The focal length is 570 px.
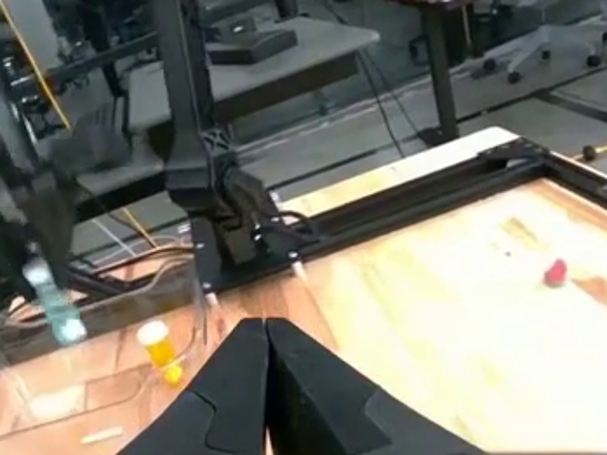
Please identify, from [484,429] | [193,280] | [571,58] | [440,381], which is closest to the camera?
[484,429]

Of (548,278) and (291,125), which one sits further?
(291,125)

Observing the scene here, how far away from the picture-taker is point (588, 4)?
371.8cm

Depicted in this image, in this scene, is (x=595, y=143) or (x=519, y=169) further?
(x=595, y=143)

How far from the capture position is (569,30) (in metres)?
3.670

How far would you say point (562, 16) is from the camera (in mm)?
3731

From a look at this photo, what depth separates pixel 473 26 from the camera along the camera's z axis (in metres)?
3.696

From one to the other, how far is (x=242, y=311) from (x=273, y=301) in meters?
0.037

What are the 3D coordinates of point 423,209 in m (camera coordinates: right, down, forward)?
(0.139, -0.021, 0.702)

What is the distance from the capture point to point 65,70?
11.103 ft

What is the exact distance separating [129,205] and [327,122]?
2834 mm

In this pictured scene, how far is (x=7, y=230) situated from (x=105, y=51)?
3.390 metres

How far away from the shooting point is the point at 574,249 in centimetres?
58.2

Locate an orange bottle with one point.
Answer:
(153, 348)

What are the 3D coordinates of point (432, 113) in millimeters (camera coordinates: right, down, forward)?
(714, -646, 3368)

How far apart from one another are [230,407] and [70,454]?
0.511 m

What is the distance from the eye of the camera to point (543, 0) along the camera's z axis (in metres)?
3.665

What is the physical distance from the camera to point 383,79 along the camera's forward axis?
12.212 ft
